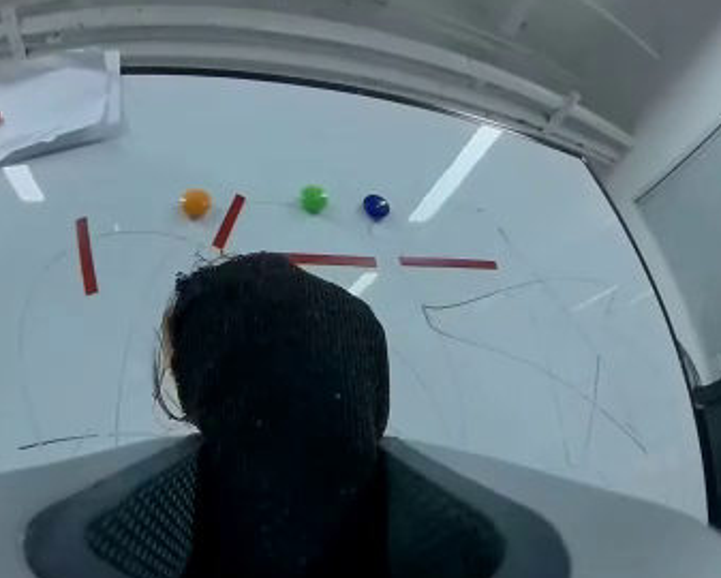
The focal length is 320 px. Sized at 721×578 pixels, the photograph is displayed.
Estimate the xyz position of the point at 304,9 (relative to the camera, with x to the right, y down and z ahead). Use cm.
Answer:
(-23.4, -152.7, 140.6)

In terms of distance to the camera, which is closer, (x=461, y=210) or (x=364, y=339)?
(x=364, y=339)

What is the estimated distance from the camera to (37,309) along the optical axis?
173mm

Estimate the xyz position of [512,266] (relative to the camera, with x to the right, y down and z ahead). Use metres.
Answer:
(0.184, -0.026, 0.384)

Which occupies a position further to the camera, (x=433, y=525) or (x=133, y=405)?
(x=133, y=405)

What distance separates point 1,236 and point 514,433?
0.508 meters

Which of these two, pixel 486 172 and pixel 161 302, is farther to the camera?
pixel 486 172

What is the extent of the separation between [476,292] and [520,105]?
80.38 inches

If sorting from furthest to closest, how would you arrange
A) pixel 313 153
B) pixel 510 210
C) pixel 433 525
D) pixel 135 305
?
pixel 510 210 → pixel 313 153 → pixel 135 305 → pixel 433 525

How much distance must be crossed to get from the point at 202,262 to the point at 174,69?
1.079ft

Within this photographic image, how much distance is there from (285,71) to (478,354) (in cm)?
155.5

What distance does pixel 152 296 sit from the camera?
0.713 feet

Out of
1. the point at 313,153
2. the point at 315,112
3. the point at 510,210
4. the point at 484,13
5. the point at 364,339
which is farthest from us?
the point at 484,13

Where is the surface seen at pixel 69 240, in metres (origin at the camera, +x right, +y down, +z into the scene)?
(-0.246, -0.041, 0.205)

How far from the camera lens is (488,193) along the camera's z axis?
0.438 metres

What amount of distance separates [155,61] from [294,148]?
4.629 feet

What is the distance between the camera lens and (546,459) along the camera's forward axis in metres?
0.285

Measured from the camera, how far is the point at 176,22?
96.5 centimetres

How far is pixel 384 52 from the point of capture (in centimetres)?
134.6

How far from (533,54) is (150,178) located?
2871mm

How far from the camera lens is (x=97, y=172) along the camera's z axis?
24.1cm

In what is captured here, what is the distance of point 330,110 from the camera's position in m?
0.405

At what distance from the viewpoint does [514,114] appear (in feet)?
5.960
